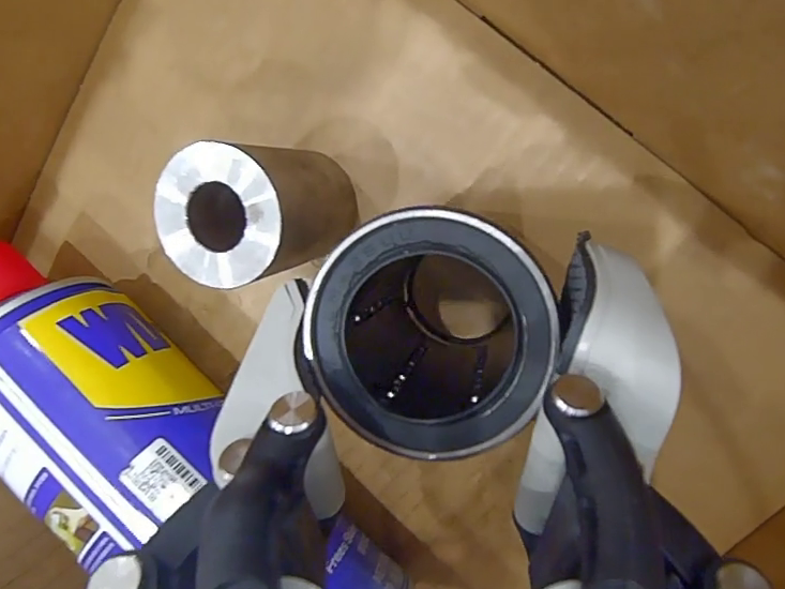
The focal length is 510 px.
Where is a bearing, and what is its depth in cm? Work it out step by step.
Position in the image: (521, 382)
Edges: (380, 447), (482, 219)
Apparent span = √((482 − 380)² + (447 − 219)²) = 250 px
Real span ≈ 4.8 cm
Depth = focal length × real span ÷ apparent span = 510 × 4.8 ÷ 250 = 9.8 cm
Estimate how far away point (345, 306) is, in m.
0.10
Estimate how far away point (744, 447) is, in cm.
16.0
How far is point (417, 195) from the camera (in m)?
0.17
